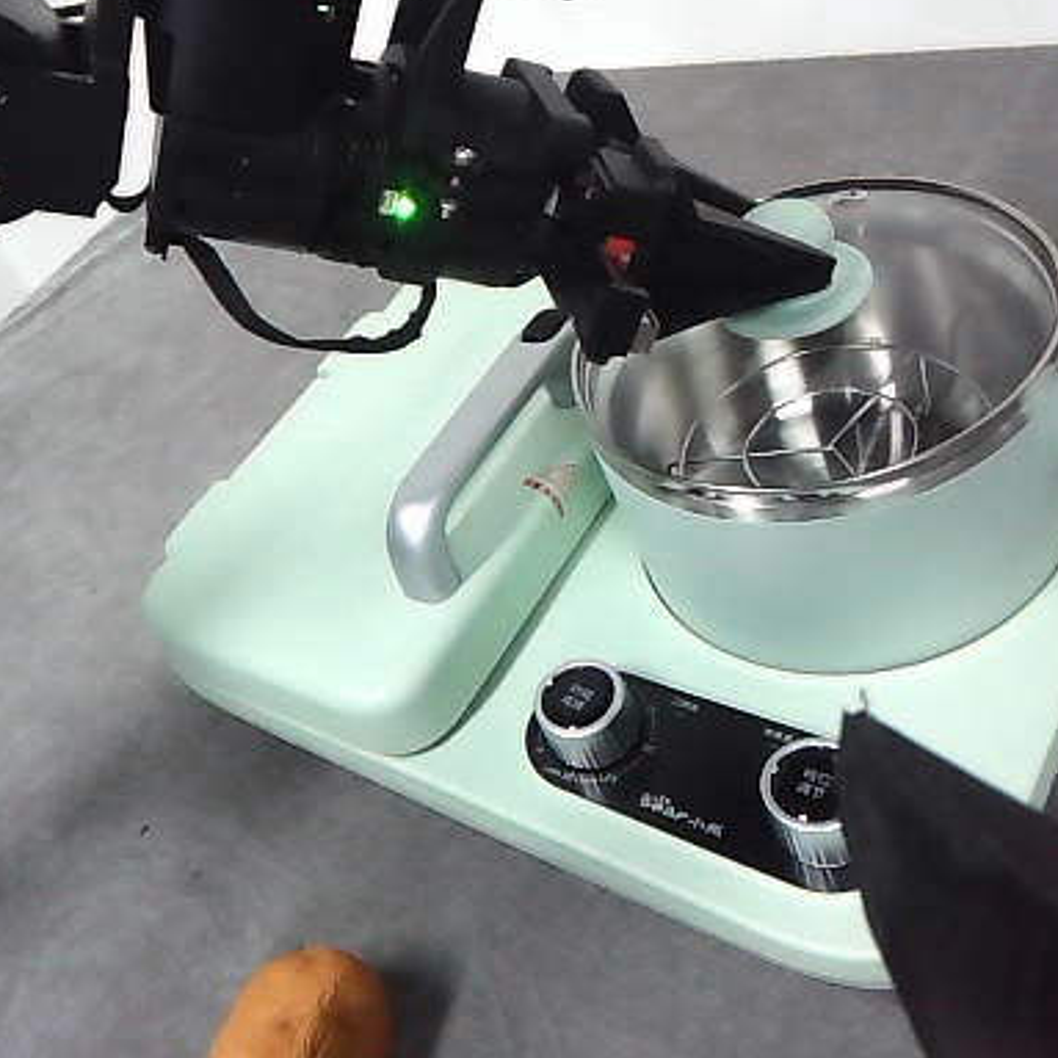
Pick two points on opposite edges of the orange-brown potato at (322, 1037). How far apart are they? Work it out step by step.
Physical span ≈ 5.9 cm
Edges: (216, 1037), (390, 1037)
Span in pixels = 390 - 216 = 174 px
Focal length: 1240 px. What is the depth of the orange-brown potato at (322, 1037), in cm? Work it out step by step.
Distance = focal length × physical span / span in pixels = 1240 × 5.9 / 174 = 42.0 cm
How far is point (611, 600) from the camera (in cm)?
48.2
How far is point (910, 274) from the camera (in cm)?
42.1
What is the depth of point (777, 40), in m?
0.825
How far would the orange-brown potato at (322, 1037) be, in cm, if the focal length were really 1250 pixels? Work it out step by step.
Distance = focal length × physical span / span in pixels = 1250 × 5.9 / 174 = 42.4 cm
